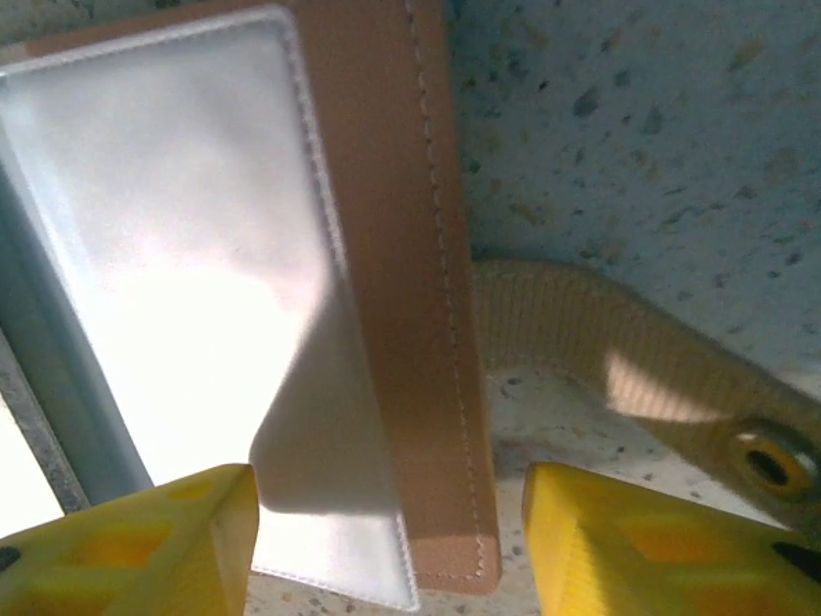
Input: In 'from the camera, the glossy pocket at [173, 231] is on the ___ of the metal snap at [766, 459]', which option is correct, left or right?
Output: left
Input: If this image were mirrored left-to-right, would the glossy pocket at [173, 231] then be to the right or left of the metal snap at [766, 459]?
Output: right
